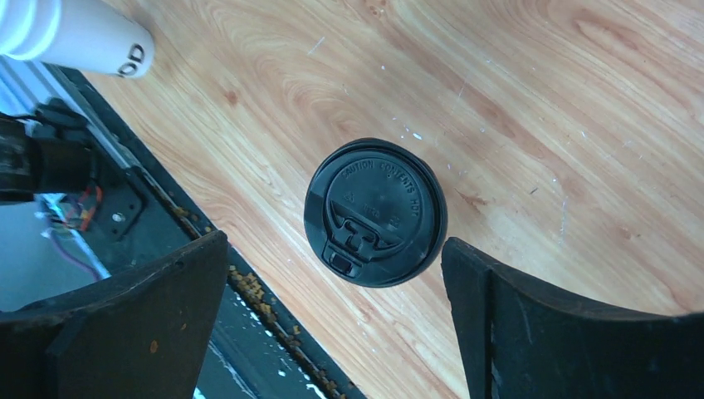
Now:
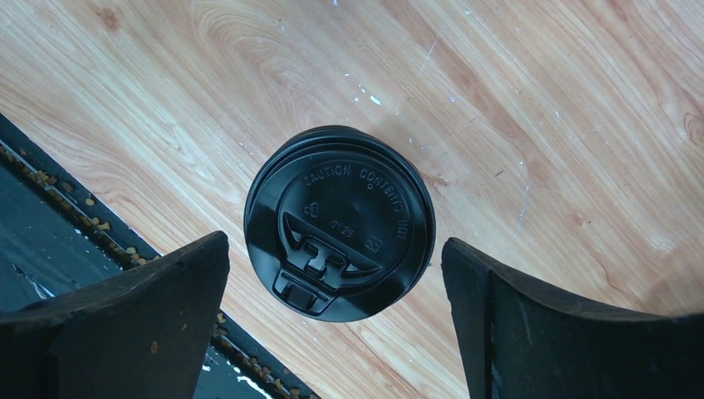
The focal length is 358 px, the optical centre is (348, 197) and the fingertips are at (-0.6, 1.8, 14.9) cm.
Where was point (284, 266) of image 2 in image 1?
[330, 240]
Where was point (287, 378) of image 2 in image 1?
[352, 394]
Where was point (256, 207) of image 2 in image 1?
[310, 194]
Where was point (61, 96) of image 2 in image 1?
[198, 151]
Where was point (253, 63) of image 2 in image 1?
[324, 117]
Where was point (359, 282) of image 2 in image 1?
[386, 252]
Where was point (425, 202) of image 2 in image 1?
[436, 194]
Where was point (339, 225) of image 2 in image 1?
[369, 208]
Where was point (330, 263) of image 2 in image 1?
[364, 238]
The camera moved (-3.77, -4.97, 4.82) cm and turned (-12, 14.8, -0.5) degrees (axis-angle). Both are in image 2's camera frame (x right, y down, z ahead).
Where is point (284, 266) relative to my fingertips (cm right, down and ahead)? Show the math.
Same point in image 1: (330, 240)
Lens distortion: small
Corrected for the turn = (330, 240) rotated by (12, -14.8, 0.5) degrees = (234, 164)
Disparity in y = 164 - 266 = -102 px
Pixels from centre = 164 - 197 = -33 px
Depth = (focal length * move down - pixels from centre * move ahead) / disparity = (358 * (-4.97) - (-33) * 4.82) / (-102) = (-1779.26 - (-159.06)) / (-102) = -1620.2 / (-102) = 15.9 cm
Right of the camera = (x - centre x) * depth / focal length = (284 - 348) * 15.9 / 358 = -2.8 cm
Down from the camera = (y - centre y) * depth / focal length = (266 - 197) * 15.9 / 358 = 3.1 cm
From the fingertips = (right, down, depth) - fingertips = (-2.8, 3.1, 15.9) - (-0.6, 1.8, 14.9) = (-2.2, 1.3, 1.0) cm
Between the fingers? maybe
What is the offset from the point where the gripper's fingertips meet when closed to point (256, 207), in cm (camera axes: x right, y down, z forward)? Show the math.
Same point in image 1: (310, 194)
Lens distortion: small
Corrected for the turn = (310, 194) rotated by (12, -14.8, 0.5) degrees = (209, 114)
Disparity in y = 114 - 207 = -93 px
Pixels from centre = 114 - 197 = -83 px
Depth = (focal length * move down - pixels from centre * move ahead) / disparity = (358 * (-4.97) - (-83) * 4.82) / (-93) = (-1779.26 - (-400.06)) / (-93) = -1379.2 / (-93) = 14.8 cm
Right of the camera = (x - centre x) * depth / focal length = (256 - 348) * 14.8 / 358 = -3.8 cm
Down from the camera = (y - centre y) * depth / focal length = (207 - 197) * 14.8 / 358 = 0.4 cm
From the fingertips = (right, down, depth) - fingertips = (-3.8, 0.4, 14.8) - (-0.6, 1.8, 14.9) = (-3.2, -1.4, -0.1) cm
Between the fingers? maybe
